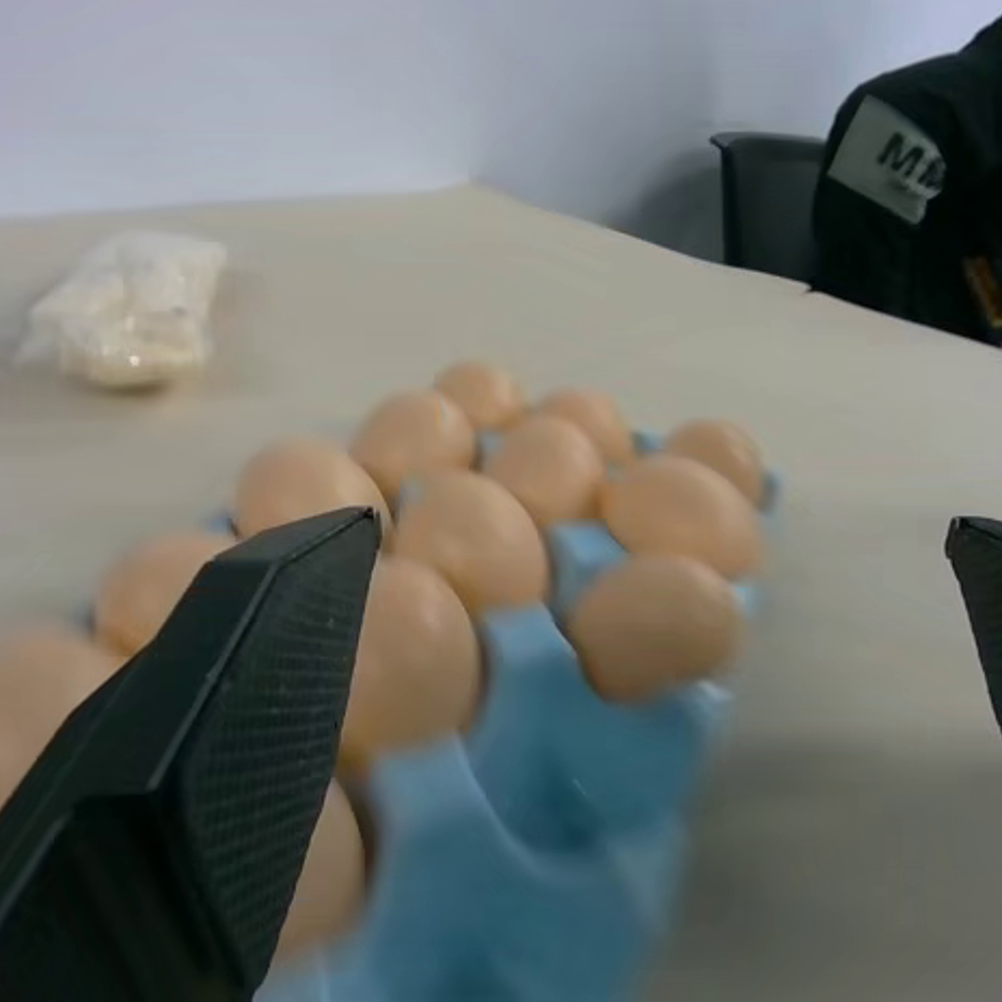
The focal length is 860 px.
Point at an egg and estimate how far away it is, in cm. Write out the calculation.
Pixel: (672, 506)
Edges: (606, 491), (761, 532)
Apparent span = √((761 - 606)² + (532 - 491)²) = 160 px
Real span ≈ 5.0 cm
Distance from the camera = focal length × real span / apparent span = 860 × 5.0 / 160 = 26.9 cm
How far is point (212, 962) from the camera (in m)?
0.06
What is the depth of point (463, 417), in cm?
29.4
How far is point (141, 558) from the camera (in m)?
0.19
